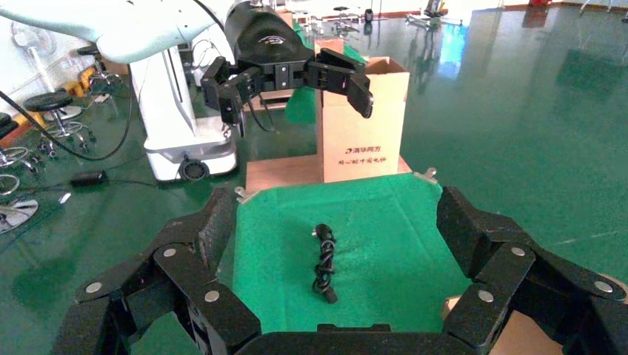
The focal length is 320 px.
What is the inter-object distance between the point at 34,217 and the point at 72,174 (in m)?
0.521

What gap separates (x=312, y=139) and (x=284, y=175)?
62.3 centimetres

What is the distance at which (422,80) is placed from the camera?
11.582 ft

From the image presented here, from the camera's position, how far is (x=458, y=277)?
680mm

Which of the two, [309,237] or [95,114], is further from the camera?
[95,114]

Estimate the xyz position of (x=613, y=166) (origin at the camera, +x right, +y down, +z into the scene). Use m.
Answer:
(1.955, -0.098, 2.102)

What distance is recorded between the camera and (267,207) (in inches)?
35.76

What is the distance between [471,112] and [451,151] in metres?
0.794

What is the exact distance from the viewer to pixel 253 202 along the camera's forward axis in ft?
3.064

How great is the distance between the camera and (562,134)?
2471 mm

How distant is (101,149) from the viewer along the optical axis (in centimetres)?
281.1

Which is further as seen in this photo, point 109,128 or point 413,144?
point 109,128

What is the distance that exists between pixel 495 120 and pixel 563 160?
663 mm

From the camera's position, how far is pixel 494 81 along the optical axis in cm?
343.4

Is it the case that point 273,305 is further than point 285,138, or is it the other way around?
point 285,138

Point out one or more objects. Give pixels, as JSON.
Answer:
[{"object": "tall carton", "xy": [360, 122]}, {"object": "cord", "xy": [324, 262]}]

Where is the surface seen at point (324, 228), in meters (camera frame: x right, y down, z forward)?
(0.022, 0.120, 0.811)

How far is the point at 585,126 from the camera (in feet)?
8.405
